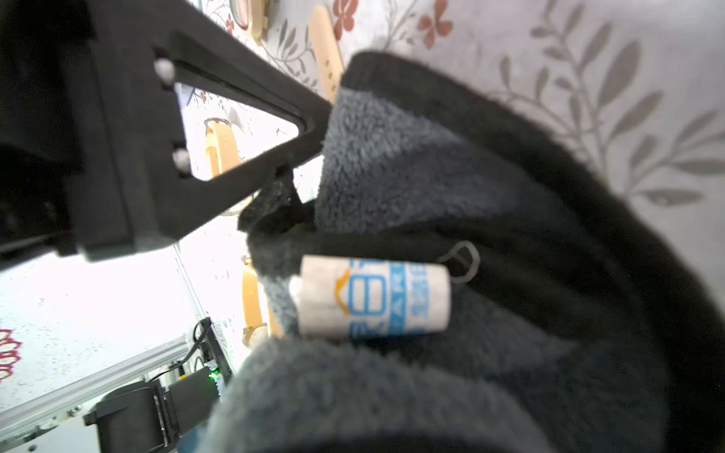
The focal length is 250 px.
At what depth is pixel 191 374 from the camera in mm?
355

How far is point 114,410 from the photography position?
0.29 meters

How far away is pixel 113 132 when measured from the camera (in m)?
0.06

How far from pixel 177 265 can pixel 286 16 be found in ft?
1.97

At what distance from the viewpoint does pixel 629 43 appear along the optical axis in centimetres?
5.2

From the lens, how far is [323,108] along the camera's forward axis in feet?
0.34

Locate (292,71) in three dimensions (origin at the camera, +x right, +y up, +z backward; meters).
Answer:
(-0.036, 0.076, -0.138)

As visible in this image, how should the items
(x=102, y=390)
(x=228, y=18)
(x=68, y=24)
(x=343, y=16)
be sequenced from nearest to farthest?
(x=68, y=24) → (x=343, y=16) → (x=228, y=18) → (x=102, y=390)

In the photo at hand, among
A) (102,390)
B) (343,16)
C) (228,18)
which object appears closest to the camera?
(343,16)

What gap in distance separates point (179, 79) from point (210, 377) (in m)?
0.41

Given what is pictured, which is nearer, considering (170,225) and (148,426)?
(170,225)

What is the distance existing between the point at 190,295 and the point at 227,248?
0.31 m

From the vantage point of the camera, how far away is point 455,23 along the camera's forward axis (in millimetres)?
75

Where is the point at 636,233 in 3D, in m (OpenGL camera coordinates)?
(0.061, -0.002, -0.056)

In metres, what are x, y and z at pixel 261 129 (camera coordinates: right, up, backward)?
(-0.067, 0.059, -0.175)

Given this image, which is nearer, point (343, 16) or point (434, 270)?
point (434, 270)

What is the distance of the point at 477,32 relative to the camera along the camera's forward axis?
0.07 m

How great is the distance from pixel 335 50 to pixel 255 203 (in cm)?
7.1

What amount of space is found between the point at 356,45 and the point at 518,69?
0.06m

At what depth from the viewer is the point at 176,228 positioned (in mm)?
67

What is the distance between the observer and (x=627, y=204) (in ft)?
0.18

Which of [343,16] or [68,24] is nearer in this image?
[68,24]

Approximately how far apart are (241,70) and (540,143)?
88 mm
